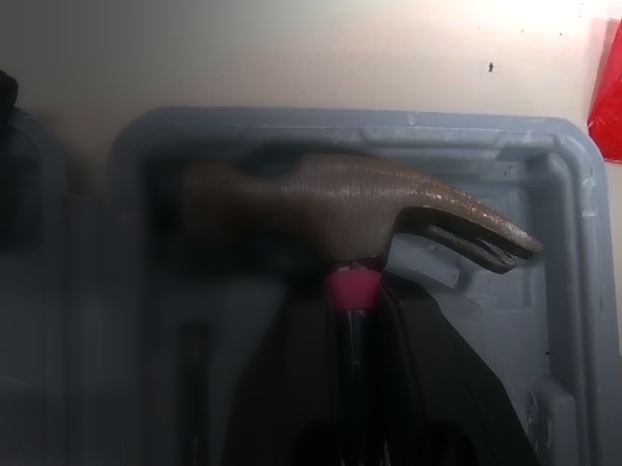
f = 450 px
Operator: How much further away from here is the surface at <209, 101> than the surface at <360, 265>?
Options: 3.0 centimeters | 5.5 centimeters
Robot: 3.0 centimeters
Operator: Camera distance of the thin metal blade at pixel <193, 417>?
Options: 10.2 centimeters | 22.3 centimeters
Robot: 10.2 centimeters
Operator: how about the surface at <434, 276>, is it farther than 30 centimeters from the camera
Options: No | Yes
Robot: No
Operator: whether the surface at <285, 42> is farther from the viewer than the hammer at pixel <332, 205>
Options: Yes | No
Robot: Yes
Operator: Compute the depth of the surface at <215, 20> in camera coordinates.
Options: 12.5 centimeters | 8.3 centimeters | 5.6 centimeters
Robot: 12.5 centimeters
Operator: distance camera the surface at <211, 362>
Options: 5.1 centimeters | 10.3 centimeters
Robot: 10.3 centimeters
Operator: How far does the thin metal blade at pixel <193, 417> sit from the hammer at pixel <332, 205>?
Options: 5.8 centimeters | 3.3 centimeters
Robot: 5.8 centimeters
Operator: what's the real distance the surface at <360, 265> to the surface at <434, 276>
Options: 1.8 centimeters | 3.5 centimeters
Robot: 3.5 centimeters
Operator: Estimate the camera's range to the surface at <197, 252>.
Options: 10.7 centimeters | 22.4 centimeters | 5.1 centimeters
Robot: 10.7 centimeters
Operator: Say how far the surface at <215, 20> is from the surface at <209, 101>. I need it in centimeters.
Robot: 2.4 centimeters.
